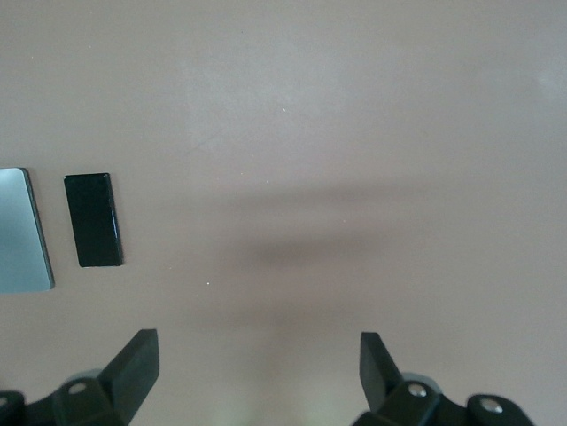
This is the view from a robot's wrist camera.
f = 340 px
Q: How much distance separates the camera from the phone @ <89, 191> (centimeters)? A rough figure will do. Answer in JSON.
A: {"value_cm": 55}
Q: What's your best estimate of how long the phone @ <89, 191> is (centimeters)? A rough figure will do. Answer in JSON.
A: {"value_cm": 15}
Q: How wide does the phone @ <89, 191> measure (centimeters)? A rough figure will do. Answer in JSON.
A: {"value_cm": 8}
